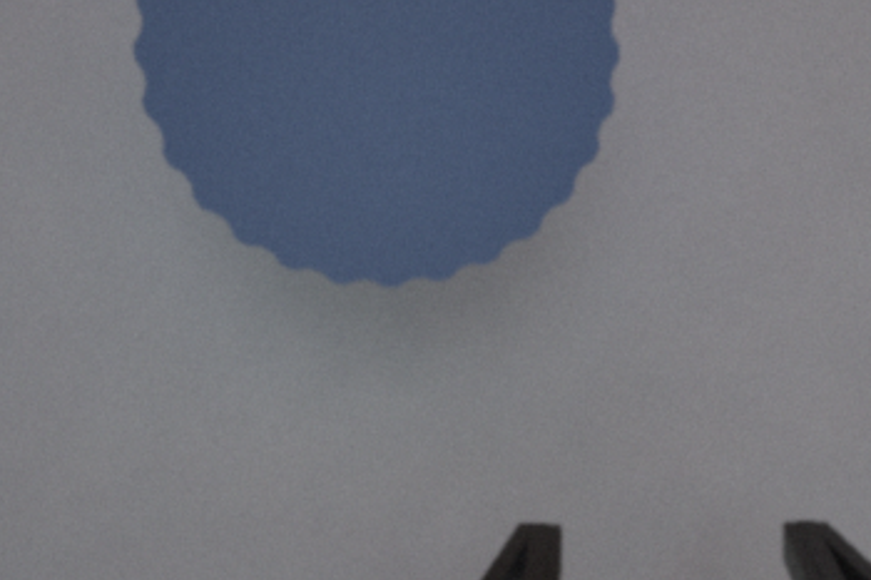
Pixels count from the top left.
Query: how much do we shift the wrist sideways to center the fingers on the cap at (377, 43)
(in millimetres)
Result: left 33
